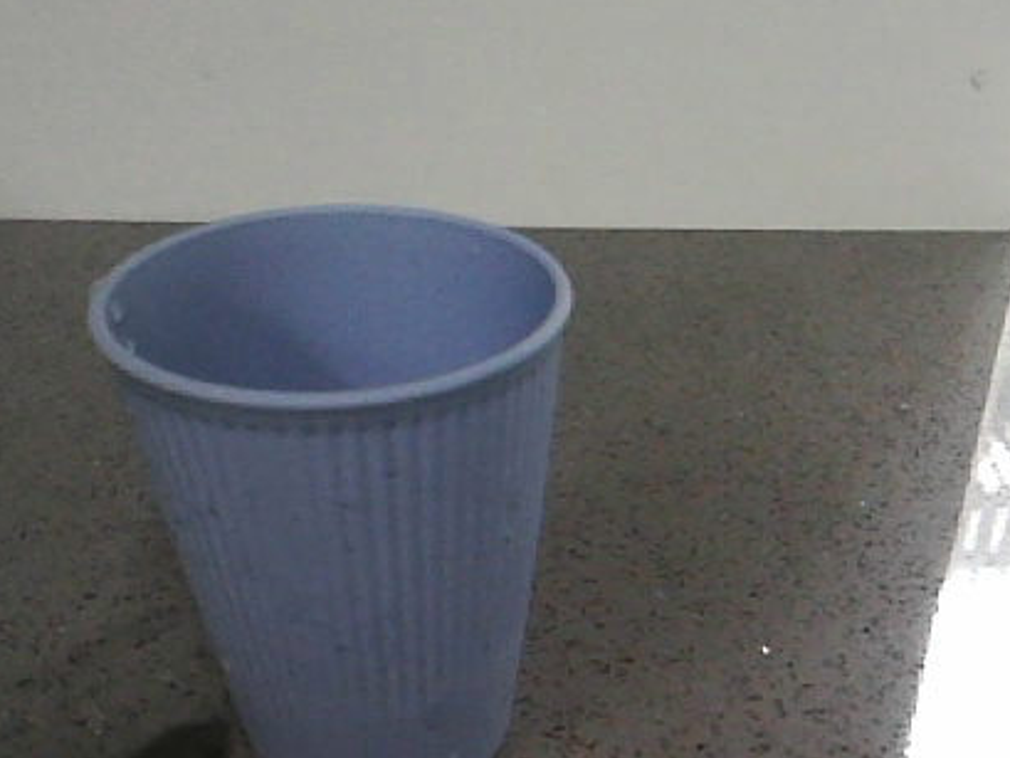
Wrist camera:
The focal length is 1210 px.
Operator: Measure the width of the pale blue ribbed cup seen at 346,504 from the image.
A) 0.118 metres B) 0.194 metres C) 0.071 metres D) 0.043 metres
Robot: C)
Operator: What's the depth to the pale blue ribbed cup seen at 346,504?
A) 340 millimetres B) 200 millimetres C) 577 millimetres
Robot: B)
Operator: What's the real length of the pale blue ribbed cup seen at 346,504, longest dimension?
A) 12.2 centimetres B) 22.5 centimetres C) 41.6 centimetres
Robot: A)
